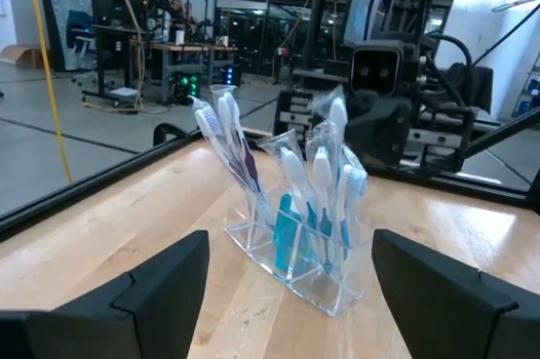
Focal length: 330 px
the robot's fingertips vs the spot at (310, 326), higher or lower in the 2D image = higher
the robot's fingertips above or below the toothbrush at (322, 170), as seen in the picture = below
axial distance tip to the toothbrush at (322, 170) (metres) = 0.15
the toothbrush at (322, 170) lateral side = right
